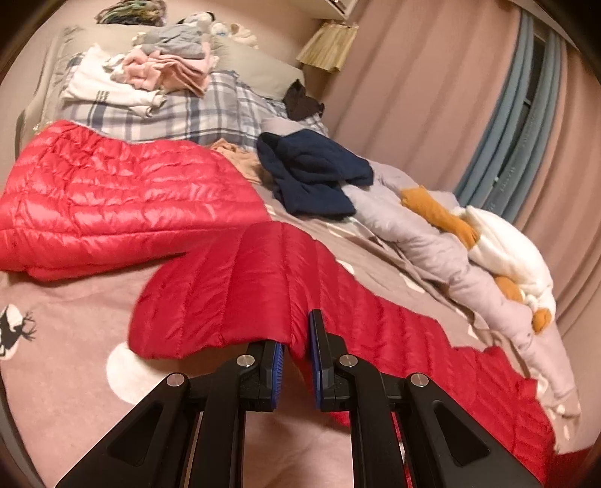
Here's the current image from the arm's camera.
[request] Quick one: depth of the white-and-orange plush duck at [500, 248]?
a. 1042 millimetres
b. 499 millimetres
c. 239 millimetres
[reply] b
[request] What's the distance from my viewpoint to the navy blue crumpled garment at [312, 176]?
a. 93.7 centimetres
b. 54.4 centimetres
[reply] b
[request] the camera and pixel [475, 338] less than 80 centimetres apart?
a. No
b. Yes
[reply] b
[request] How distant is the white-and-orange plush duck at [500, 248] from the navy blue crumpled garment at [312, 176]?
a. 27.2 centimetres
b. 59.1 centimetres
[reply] b
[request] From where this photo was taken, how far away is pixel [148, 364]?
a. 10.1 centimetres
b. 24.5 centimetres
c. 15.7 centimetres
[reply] c
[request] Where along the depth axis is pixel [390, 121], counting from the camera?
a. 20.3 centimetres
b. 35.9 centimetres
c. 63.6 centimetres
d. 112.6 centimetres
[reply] d
